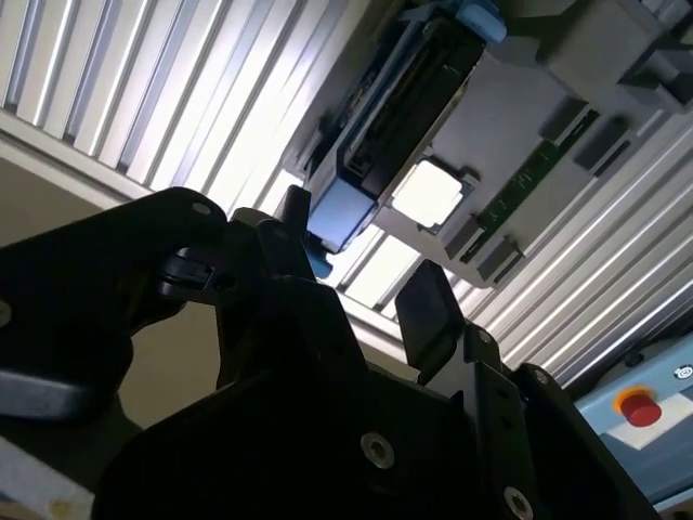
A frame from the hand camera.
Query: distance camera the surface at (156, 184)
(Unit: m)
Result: ~0.330 m
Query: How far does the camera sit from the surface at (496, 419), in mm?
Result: ~82 mm
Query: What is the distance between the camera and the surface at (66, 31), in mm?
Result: ~279 mm
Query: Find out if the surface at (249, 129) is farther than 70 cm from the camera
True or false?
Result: false
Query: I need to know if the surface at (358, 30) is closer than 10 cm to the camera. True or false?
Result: false
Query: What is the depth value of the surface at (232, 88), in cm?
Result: ~29.6 cm
